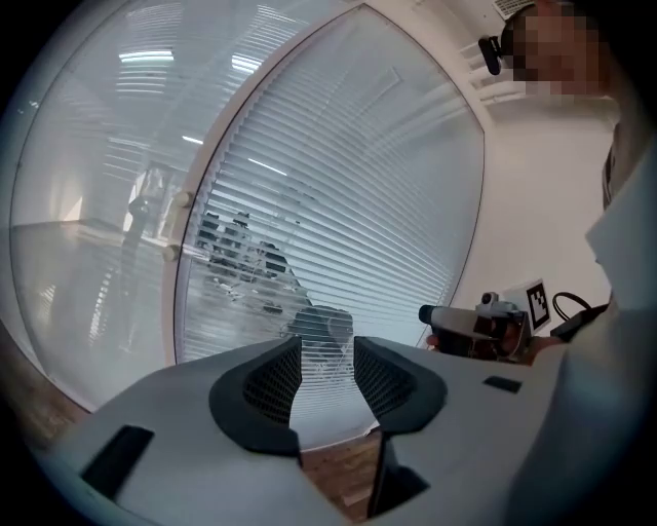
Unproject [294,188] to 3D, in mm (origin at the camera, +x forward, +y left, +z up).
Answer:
(338, 81, 174)

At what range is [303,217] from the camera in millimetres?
361

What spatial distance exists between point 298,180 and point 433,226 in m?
0.527

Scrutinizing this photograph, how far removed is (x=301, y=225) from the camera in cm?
36.4

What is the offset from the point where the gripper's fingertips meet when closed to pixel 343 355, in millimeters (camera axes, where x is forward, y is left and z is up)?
(399, -45, -282)

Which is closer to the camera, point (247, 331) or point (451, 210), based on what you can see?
point (247, 331)

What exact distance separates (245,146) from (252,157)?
0.032m

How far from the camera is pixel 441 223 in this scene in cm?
55.2

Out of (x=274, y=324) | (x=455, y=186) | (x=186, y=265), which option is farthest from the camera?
(x=455, y=186)

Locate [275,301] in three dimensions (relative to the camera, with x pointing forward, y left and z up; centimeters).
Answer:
(37.9, 13.5, -9.9)

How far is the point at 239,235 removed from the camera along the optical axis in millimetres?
317

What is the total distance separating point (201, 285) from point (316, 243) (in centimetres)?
29.6

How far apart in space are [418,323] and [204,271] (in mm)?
823

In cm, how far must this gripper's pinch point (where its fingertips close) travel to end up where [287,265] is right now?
28.8

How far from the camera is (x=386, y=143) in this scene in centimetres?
39.1

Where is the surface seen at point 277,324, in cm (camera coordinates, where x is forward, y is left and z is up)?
(39.3, 13.8, -16.6)

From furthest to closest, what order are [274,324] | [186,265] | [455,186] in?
[455,186]
[274,324]
[186,265]

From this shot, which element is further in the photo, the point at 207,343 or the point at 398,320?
the point at 398,320

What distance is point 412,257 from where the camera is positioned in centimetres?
52.3

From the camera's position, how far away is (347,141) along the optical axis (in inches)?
13.87

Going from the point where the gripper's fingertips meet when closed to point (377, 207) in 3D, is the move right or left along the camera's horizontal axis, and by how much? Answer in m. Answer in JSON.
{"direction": "right", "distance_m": 0.134}

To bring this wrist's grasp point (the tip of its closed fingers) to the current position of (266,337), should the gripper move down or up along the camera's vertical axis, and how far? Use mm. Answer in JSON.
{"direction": "down", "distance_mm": 153}

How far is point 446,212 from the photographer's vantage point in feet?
1.802

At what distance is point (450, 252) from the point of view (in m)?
0.616

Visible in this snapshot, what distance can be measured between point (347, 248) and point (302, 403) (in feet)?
2.080

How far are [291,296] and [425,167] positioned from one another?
0.634 meters

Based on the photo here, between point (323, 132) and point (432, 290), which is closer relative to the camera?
point (323, 132)
